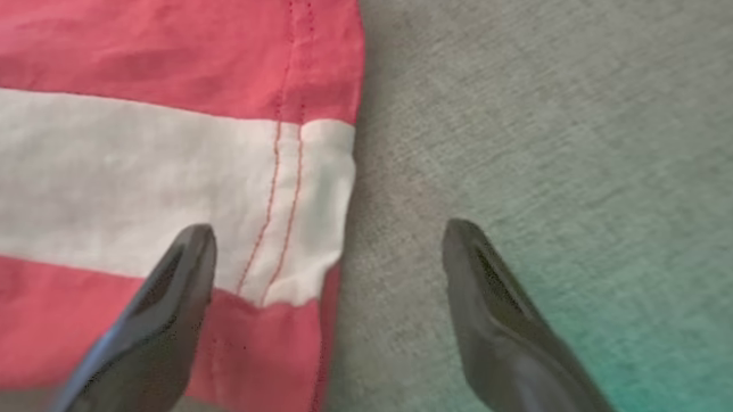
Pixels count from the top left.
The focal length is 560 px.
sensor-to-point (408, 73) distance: 13.8 centimeters
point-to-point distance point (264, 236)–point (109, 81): 6.5 centimeters
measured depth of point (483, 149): 11.9 centimeters
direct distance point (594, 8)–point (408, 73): 4.4 centimeters
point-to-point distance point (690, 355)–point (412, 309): 4.4 centimeters
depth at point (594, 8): 13.0 centimeters
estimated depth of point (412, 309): 10.6 centimeters
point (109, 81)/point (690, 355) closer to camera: Point (690, 355)
